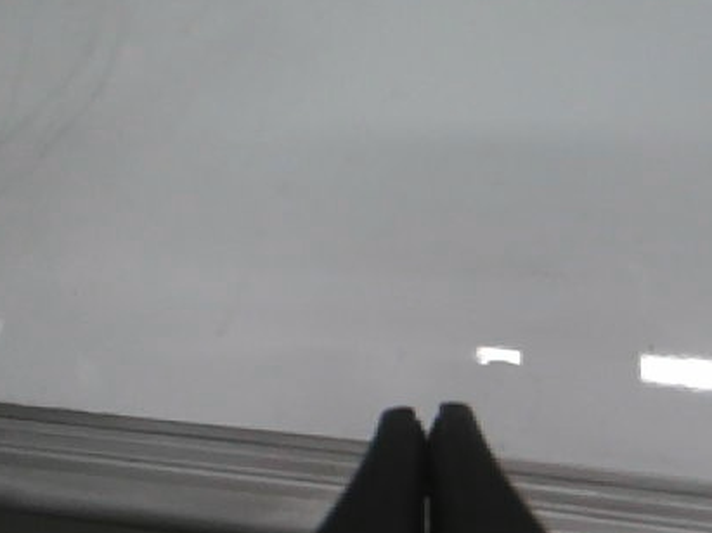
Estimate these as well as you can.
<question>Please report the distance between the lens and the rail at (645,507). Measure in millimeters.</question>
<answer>154 millimeters.</answer>
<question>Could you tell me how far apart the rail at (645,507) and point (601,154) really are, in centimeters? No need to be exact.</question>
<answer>7 centimeters.</answer>
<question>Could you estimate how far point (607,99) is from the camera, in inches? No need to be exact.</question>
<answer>6 inches.</answer>
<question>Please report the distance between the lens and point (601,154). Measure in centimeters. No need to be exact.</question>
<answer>16 centimeters.</answer>
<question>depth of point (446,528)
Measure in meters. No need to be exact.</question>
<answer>0.08 meters.</answer>
